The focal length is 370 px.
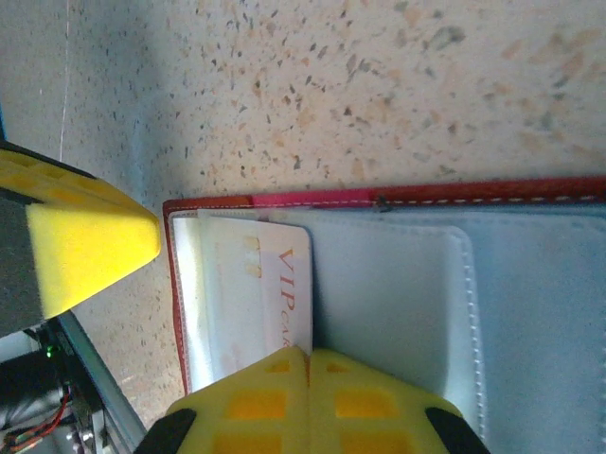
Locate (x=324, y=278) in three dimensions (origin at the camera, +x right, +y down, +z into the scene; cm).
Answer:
(0.5, 1.1, 8.6)

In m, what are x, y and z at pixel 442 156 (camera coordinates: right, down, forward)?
(0.025, -0.014, 0.068)

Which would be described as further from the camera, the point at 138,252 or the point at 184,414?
the point at 138,252

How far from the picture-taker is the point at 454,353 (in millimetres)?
68

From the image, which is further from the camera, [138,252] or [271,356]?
[138,252]

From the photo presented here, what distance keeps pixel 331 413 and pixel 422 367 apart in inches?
0.85

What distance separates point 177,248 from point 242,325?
47 mm

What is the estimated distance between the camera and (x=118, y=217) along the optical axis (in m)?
0.117

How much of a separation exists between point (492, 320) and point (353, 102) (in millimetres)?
51

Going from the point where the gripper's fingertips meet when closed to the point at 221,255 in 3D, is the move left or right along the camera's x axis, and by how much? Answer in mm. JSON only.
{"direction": "left", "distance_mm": 28}

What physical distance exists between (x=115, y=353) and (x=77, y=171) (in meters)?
0.167

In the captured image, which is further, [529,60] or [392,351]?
[392,351]

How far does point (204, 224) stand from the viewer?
127mm

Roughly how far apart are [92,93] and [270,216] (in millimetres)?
163

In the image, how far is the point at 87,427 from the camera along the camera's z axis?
333mm

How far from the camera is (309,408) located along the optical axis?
6.3 centimetres

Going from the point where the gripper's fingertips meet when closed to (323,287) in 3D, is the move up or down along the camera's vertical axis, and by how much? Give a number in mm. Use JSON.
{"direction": "up", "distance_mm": 21}

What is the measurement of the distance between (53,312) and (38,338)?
1.191ft

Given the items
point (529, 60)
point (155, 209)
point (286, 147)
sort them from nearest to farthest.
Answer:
point (529, 60) < point (286, 147) < point (155, 209)

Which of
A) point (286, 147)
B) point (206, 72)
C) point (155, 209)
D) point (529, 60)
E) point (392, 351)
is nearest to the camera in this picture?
point (529, 60)

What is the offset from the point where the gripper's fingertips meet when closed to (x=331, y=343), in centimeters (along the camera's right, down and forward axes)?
(0.5, -0.8, -0.4)

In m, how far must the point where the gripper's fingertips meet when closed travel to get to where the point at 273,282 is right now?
0.024

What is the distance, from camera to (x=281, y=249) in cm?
9.4

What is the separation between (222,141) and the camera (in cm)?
11.8

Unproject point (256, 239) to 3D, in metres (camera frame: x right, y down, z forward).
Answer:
(-0.013, 0.002, 0.103)

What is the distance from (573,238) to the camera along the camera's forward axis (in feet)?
0.173

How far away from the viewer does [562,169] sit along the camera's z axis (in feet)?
0.181
